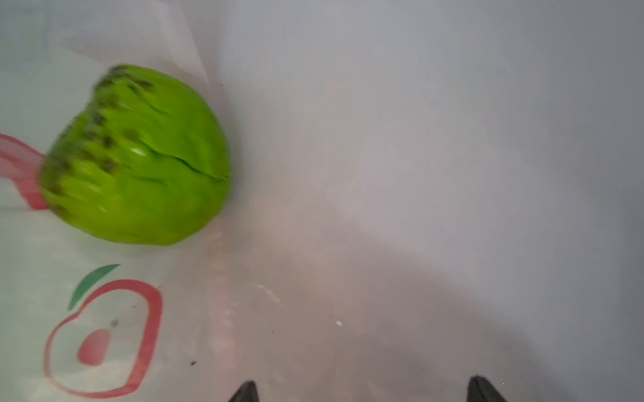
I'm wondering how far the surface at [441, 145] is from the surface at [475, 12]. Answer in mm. 74 mm
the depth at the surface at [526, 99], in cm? 15.2 cm
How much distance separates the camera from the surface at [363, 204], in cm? 16.9 cm
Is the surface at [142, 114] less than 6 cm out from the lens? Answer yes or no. no
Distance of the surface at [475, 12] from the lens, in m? 0.171 m
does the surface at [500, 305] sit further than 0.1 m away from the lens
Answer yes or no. yes
